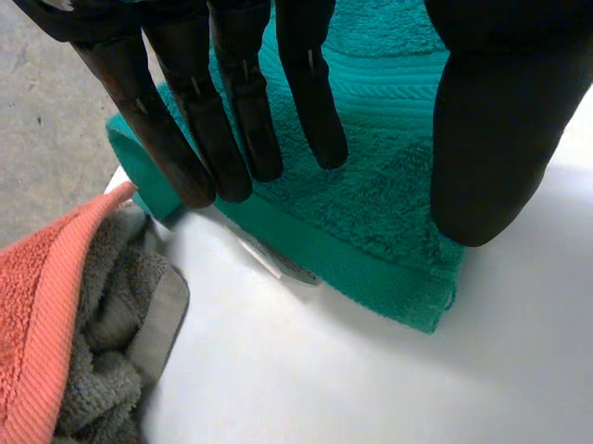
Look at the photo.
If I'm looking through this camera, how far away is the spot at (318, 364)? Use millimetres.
129 millimetres
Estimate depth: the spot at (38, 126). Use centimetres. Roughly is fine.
43 centimetres
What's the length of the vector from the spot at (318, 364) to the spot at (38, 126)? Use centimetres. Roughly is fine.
47 centimetres
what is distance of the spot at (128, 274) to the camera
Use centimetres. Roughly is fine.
21 centimetres
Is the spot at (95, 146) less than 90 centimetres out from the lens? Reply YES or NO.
YES
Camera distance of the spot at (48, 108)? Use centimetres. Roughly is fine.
43 centimetres
